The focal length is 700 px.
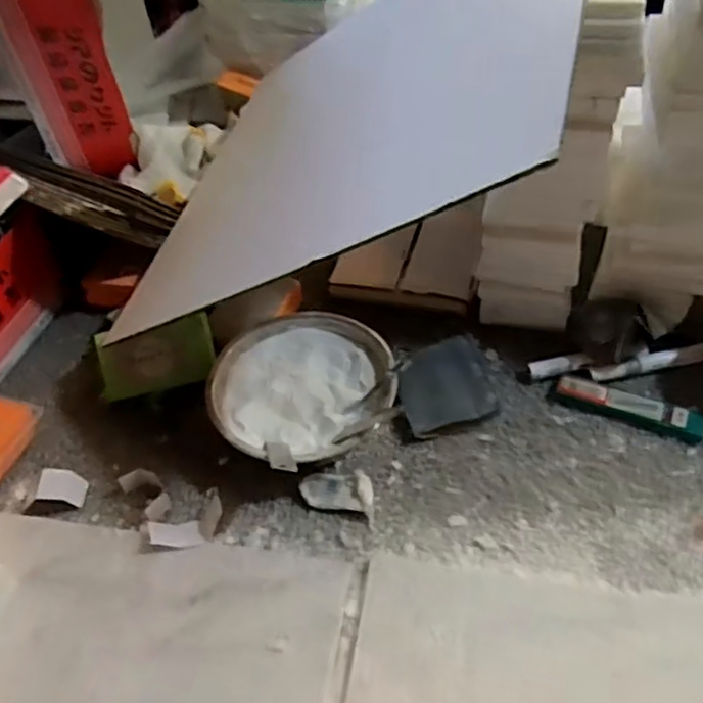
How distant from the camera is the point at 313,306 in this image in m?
0.66

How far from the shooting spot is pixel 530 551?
0.49 meters

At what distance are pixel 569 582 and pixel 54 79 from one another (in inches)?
27.31

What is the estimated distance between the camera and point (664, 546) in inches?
19.16

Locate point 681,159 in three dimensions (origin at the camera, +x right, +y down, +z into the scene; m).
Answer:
(0.237, -0.138, 0.510)

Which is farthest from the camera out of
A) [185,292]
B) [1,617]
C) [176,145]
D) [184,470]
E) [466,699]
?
[176,145]

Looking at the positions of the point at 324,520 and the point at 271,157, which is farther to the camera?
the point at 271,157

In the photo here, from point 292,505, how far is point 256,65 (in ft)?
2.00

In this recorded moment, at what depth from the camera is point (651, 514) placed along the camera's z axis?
50.4cm

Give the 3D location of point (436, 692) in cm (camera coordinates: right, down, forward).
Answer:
(5.1, 20.6, 41.9)

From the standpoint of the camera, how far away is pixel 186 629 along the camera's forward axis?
1.496ft

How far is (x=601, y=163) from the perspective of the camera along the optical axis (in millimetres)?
527

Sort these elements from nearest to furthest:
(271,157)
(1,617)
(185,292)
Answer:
(1,617) → (185,292) → (271,157)

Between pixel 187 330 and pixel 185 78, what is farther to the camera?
pixel 185 78

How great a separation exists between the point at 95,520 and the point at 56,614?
0.08m

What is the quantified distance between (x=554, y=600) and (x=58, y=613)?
0.33 meters

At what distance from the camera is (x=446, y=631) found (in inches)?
17.55

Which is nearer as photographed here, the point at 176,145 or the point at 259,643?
the point at 259,643

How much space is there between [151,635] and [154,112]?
0.64m

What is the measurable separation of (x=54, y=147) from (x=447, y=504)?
0.60 meters

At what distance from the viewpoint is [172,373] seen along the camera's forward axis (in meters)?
0.58

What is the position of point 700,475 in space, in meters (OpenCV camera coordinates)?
(0.261, 0.093, 0.526)

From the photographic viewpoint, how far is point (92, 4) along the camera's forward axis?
2.242ft
